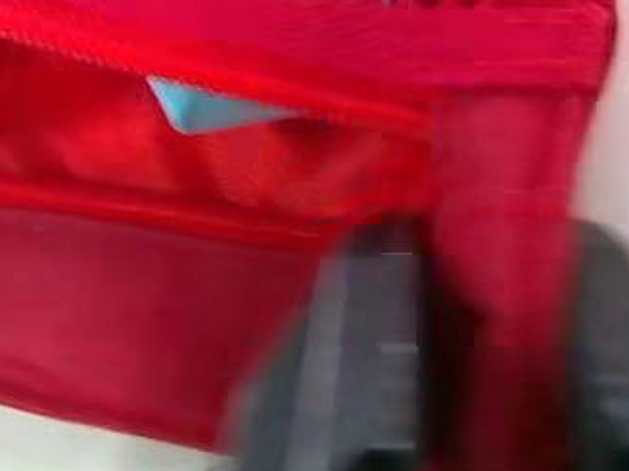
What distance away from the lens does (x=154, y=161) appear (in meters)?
0.123

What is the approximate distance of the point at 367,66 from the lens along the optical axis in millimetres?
89

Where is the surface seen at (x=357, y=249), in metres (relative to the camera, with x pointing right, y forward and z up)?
(0.005, 0.081, -0.001)

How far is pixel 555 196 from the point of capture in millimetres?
76

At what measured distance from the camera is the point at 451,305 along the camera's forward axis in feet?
0.243

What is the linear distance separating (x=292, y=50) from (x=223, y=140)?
2.9 centimetres

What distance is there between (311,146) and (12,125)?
6.0 centimetres

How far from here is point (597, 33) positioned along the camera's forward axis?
0.278ft

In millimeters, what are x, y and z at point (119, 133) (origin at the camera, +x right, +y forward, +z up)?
(-32, 126, 17)

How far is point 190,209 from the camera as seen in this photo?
11.7 cm

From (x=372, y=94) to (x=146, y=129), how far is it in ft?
0.163

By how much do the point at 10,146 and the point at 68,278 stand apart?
0.104ft

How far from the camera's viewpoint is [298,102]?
0.302 feet

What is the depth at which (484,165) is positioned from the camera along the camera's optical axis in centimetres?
7.8

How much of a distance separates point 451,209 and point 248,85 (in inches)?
1.26

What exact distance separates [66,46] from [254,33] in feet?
0.080

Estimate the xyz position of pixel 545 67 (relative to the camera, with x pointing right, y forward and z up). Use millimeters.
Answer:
(26, 83, 19)

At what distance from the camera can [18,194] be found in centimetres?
12.9
